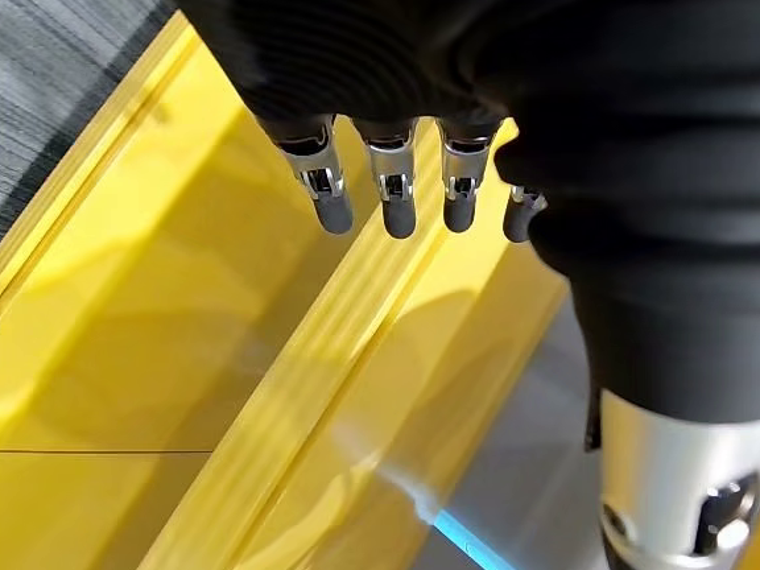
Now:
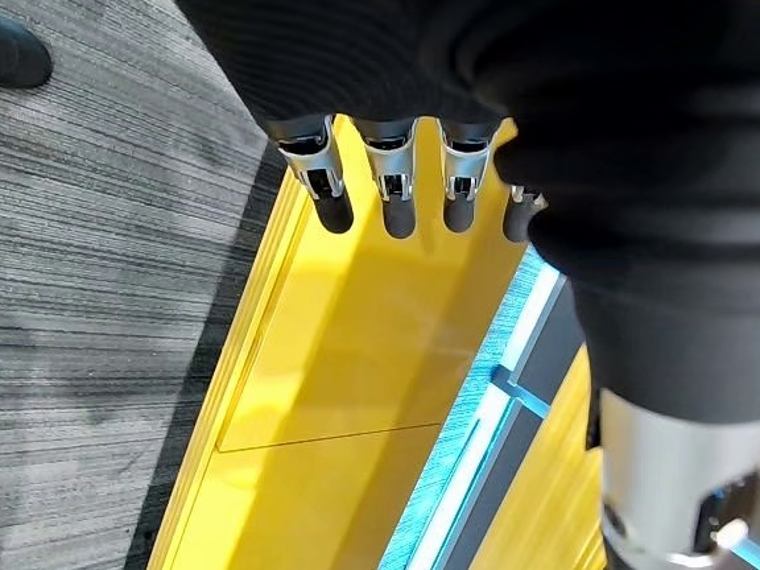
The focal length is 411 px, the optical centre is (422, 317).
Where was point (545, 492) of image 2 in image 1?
[243, 455]
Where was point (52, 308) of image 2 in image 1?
out of view
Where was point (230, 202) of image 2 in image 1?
[0, 164]
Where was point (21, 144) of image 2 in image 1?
out of view
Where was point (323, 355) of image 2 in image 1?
[84, 351]
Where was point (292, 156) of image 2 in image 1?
on the gripper
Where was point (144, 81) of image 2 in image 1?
out of view
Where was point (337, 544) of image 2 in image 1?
out of view
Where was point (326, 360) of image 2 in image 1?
[87, 358]
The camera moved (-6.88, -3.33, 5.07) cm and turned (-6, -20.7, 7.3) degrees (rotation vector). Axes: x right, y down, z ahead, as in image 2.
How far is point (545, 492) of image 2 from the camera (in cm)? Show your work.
Match in image 1: (243, 455)
Lens distortion: small
With the camera's turn undone = (243, 455) rotated by (6, 20.7, -7.3) degrees = (418, 410)
Parallax in x = 418 - 545 = -127 px
Pixels from centre = 418 - 422 = -4 px
Depth = (focal length × move right - pixels from centre × move ahead) / parallax = (411 × (-6.88) - (-4) × 5.07) / (-127) = (-2827.68 - (-20.28)) / (-127) = -2807.4 / (-127) = 22.1 cm
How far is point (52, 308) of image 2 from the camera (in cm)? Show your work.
Match in image 1: out of view, so can't triangulate
Estimated depth ≈ 56.5 cm
